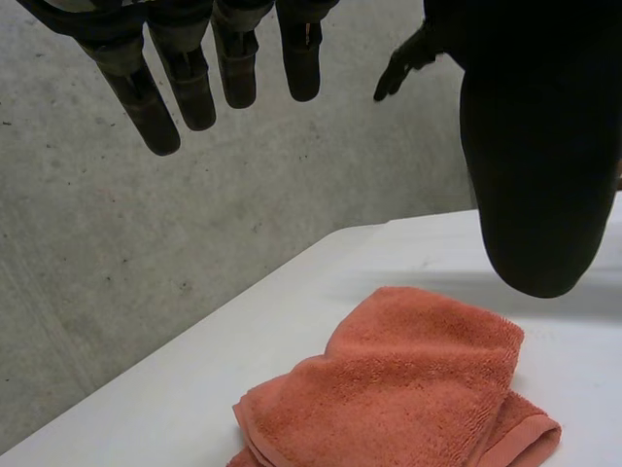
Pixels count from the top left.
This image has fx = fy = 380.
Of point (124, 302) and point (83, 437), which sits deeper in the scene?
point (124, 302)
I'd like the distance from the camera to point (500, 352). (Unit: mm)
279 mm
Of point (159, 203) and point (279, 270), which one is farther from the camera?
point (279, 270)
Say which is more distant from the camera: point (413, 293) or point (102, 417).
point (102, 417)
What distance separates point (159, 203) from point (83, 437), in mm?
389 mm
